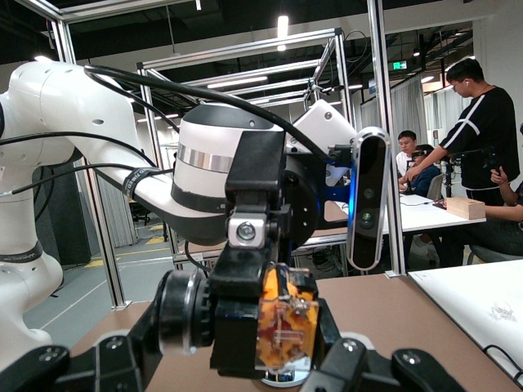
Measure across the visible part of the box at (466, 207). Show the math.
True size: about 24.3 cm
Opposite edges: (446, 204), (484, 211)
Size in pixels = sqrt((484 - 446)^2 + (211 - 204)^2) = 39 px
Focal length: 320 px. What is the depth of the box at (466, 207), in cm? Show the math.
Depth = focal length * true size / size in pixels = 320 * 24.3 / 39 = 199.4 cm
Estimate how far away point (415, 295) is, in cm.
107.5
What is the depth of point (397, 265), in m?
1.247
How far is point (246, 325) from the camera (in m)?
0.123
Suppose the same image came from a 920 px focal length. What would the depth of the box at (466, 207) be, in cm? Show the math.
Depth = focal length * true size / size in pixels = 920 * 24.3 / 39 = 573.2 cm
